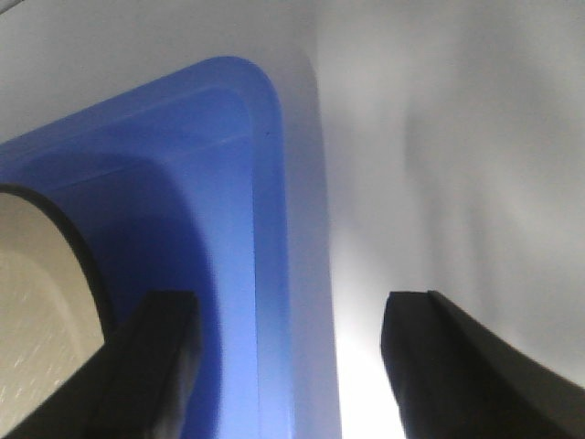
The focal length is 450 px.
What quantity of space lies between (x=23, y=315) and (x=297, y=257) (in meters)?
0.142

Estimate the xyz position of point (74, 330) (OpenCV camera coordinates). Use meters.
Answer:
(-0.096, 0.056, 0.202)

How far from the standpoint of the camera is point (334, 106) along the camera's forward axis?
19.5 centimetres

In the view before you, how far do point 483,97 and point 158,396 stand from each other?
147 mm

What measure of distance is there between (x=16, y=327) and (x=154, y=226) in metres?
0.083

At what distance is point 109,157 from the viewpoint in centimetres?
23.8

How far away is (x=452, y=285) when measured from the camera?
0.527 ft

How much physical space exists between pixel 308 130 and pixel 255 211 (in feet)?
0.170

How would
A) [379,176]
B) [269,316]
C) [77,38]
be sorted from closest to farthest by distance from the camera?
1. [269,316]
2. [379,176]
3. [77,38]

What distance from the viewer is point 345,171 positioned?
0.616 ft

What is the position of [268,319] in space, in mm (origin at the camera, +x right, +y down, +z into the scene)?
(-8, 40, 156)

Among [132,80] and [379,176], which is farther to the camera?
[132,80]

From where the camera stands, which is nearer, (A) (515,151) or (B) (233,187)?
(A) (515,151)

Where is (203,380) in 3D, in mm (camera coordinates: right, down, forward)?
(-39, 77, 200)

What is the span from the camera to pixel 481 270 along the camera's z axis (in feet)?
0.515

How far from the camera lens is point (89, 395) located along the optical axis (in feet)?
0.235

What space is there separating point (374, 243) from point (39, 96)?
0.251 metres

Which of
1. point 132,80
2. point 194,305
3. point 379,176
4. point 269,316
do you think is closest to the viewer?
point 194,305

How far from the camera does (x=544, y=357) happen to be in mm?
144

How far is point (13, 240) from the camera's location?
0.727 feet

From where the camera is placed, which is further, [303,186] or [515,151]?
[303,186]

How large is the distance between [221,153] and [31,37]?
206 millimetres

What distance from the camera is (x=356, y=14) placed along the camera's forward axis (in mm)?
196
